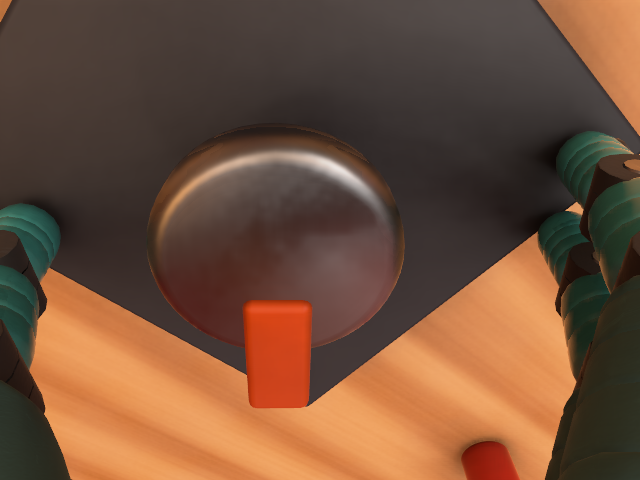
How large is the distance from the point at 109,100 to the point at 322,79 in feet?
0.169

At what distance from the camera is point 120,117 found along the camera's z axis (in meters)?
0.116

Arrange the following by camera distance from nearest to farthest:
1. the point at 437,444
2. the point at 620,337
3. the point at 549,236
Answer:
the point at 620,337 → the point at 549,236 → the point at 437,444

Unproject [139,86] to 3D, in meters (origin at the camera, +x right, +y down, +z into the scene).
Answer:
(-0.043, -0.036, 0.112)

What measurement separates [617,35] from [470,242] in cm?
7.8

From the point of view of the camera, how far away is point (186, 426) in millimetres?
237

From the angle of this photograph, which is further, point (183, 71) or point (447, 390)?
point (447, 390)

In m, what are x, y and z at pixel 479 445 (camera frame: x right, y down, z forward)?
(0.085, 0.109, 0.250)

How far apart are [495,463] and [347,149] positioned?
0.221m

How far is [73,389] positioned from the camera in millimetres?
219

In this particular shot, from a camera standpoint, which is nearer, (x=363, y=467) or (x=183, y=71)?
(x=183, y=71)

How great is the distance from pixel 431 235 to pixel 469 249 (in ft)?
0.044

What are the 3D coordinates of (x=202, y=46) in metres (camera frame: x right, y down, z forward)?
(-0.027, -0.044, 0.108)

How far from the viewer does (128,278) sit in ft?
0.468

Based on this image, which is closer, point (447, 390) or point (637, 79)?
point (637, 79)

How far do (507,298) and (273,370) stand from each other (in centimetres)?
13.2

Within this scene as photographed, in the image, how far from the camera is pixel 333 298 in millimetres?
94

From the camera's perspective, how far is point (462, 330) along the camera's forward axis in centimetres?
20.9

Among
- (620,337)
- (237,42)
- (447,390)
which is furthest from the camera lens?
(447,390)

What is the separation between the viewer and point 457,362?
8.65 inches

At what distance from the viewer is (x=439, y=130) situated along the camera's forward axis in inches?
4.78

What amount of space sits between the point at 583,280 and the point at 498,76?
0.052 meters

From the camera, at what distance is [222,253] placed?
0.287 feet
